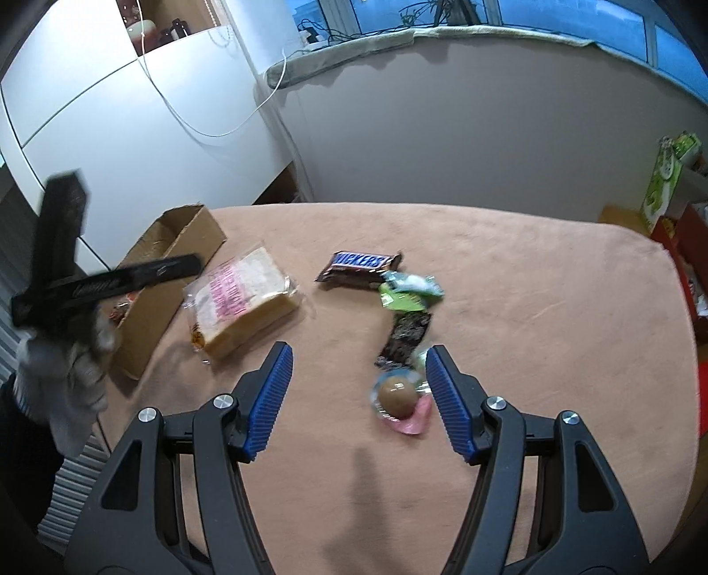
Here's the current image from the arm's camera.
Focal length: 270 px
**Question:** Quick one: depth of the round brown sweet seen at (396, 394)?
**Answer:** 166 mm

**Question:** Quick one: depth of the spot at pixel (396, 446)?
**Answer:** 156 mm

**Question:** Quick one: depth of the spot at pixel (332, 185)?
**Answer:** 857 mm

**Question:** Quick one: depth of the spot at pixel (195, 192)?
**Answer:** 527 mm

